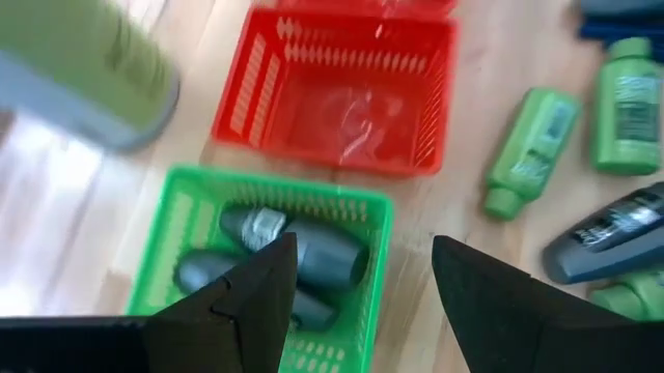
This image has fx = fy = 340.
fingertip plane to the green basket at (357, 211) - 106 mm.
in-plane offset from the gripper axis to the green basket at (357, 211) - 4 mm to the right, then 34 mm down.
